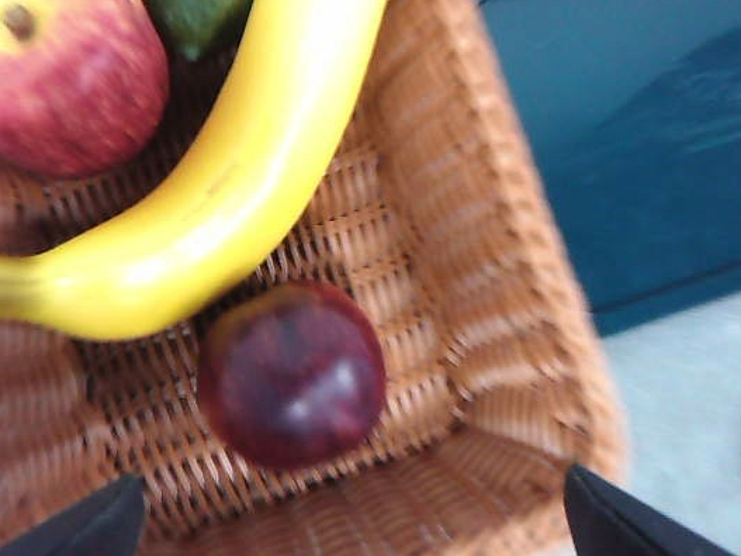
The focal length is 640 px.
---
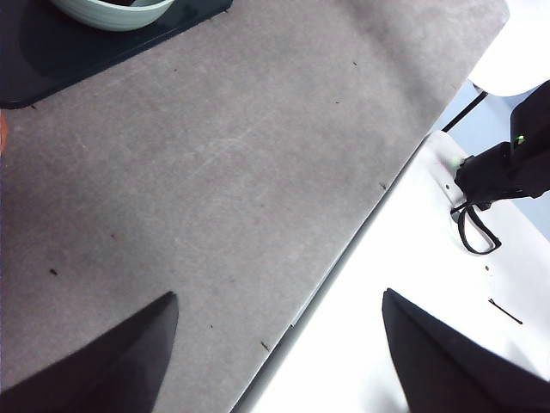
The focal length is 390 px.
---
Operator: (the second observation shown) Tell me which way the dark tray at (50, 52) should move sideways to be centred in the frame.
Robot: Right.
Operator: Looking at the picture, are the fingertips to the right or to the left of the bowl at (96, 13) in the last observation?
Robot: Right.
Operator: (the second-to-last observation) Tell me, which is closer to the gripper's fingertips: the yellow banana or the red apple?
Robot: The yellow banana.
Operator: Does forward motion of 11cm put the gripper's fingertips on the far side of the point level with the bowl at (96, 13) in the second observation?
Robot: No.
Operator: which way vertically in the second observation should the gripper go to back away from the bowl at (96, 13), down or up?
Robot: Down.
